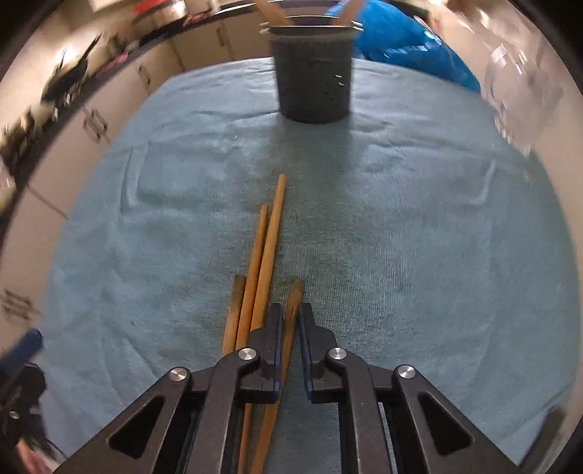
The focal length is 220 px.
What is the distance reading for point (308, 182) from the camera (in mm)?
161

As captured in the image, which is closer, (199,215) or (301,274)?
(301,274)

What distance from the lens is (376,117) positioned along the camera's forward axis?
7.27 inches

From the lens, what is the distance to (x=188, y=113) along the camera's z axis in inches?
8.82

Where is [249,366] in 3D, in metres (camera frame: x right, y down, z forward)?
(-0.014, 0.042, 0.073)

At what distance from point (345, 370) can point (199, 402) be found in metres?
0.06

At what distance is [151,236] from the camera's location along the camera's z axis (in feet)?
0.52

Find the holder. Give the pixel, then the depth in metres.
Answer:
(313, 88), 0.150 metres

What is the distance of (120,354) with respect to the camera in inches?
4.91

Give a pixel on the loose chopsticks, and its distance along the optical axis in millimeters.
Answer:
(267,237), 142 millimeters

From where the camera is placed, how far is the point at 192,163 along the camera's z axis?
18.4cm

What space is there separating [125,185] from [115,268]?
9.9 cm

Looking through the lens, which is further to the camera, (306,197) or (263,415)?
(306,197)

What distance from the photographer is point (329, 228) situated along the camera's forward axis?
14.5 cm

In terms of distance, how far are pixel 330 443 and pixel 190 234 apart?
0.17 metres

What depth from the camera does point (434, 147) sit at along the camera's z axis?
0.17m

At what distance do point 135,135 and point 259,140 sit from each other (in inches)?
7.95

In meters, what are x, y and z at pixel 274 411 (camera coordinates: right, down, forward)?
(-0.008, 0.090, 0.104)

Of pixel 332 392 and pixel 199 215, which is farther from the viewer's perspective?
pixel 199 215
